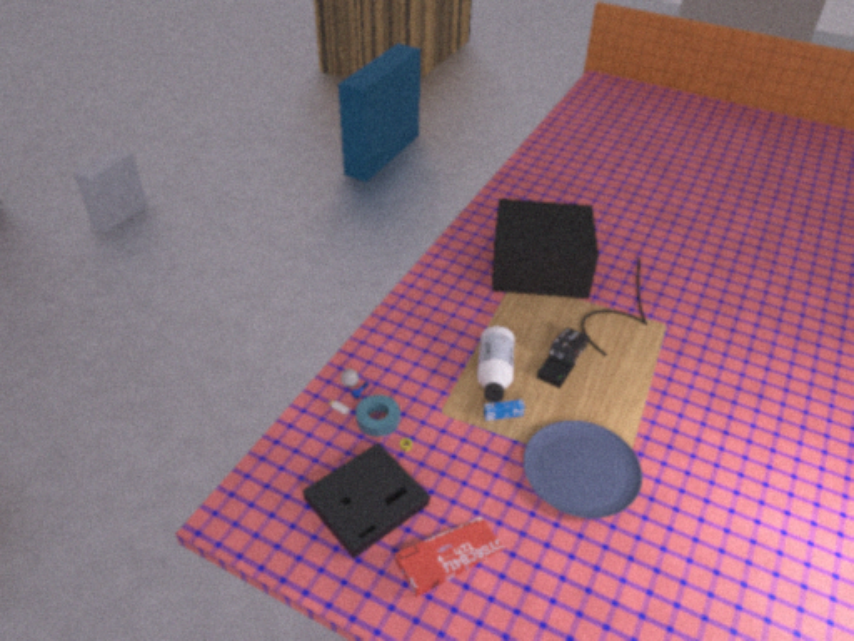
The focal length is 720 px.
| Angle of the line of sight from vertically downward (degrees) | 47 deg |
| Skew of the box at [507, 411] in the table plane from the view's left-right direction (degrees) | 10 deg |
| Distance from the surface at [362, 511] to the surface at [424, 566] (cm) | 10.8 centimeters |
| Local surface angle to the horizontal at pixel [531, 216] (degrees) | 0 deg |
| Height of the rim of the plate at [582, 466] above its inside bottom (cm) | 1.0 centimeters |
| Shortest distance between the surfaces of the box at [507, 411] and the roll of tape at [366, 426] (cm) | 12.5 centimeters |
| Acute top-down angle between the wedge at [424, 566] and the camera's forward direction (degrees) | 58 deg |
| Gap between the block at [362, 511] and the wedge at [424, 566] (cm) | 3.5 centimeters |
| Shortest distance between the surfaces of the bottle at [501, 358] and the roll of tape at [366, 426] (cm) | 12.6 centimeters |
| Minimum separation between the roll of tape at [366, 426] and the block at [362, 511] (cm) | 2.6 centimeters |
